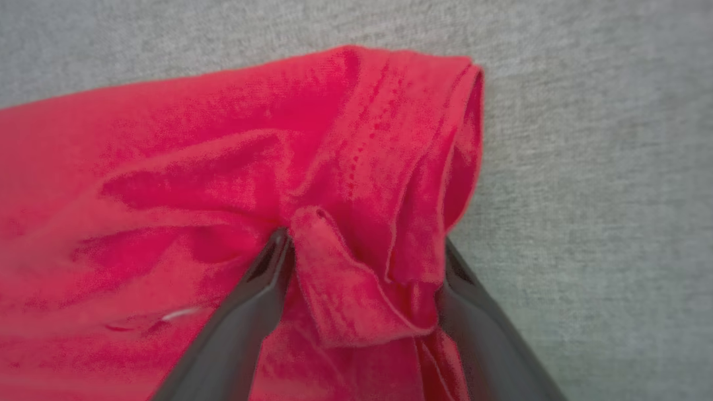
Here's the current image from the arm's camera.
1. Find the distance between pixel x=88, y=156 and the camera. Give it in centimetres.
11.2 cm
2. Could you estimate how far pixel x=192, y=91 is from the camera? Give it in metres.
0.100 m
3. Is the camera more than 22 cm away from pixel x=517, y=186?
no
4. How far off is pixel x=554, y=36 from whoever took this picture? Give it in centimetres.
8.0 cm
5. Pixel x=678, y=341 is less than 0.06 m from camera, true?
no
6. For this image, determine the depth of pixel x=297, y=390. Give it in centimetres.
11.0 cm
